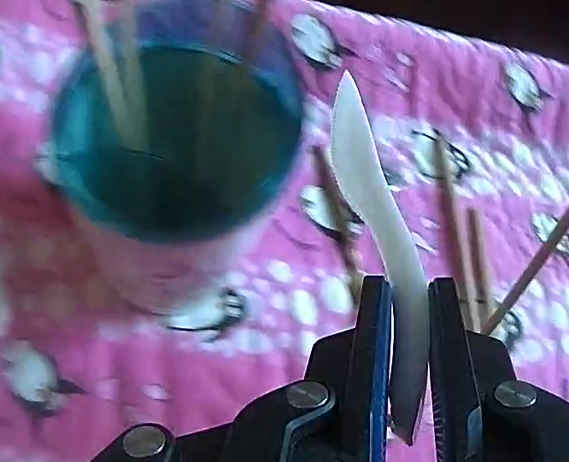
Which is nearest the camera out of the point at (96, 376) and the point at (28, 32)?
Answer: point at (96, 376)
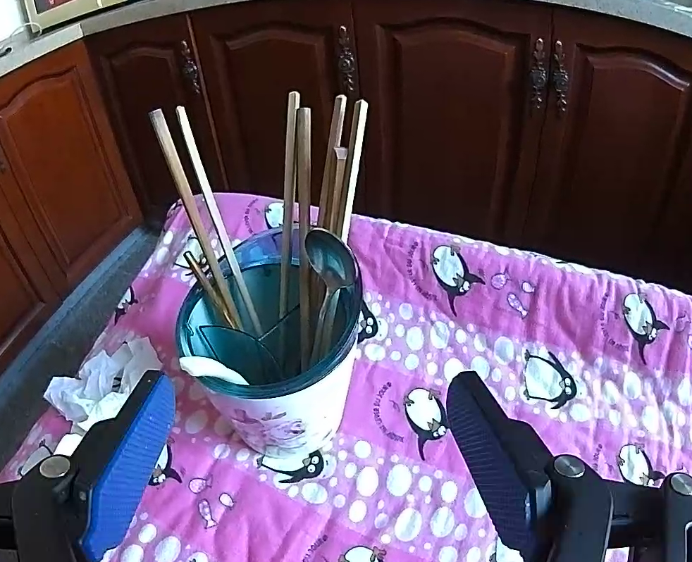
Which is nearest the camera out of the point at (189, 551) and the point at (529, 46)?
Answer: point at (189, 551)
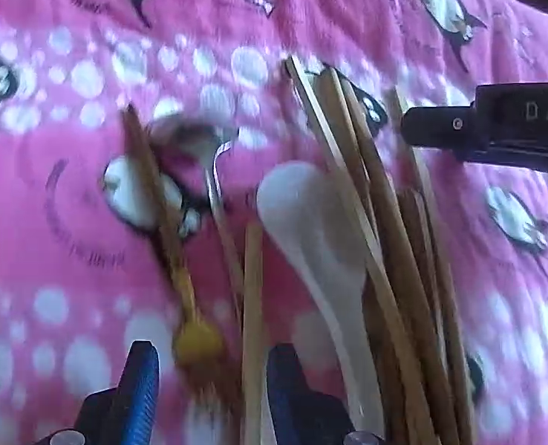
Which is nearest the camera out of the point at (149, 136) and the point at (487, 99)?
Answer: point at (487, 99)
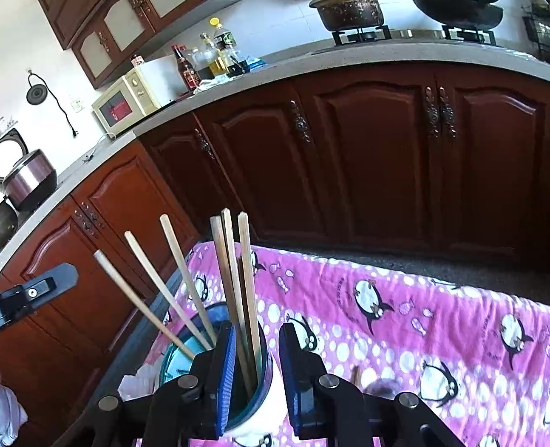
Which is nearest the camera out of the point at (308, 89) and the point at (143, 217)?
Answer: point at (308, 89)
